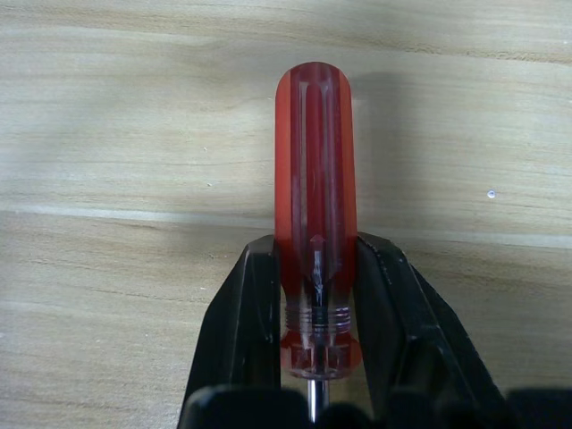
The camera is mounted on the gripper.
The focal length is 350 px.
Tell me how wide the red-handled screwdriver at column 314, row 231 is. Use inches.
Answer:
0.8 inches
how long is the red-handled screwdriver at column 314, row 231 actually, not in the image
Use inches.
Answer:
3.6 inches
What's the depth of the red-handled screwdriver at column 314, row 231 in this frame in inches?
Answer:
3.5 inches
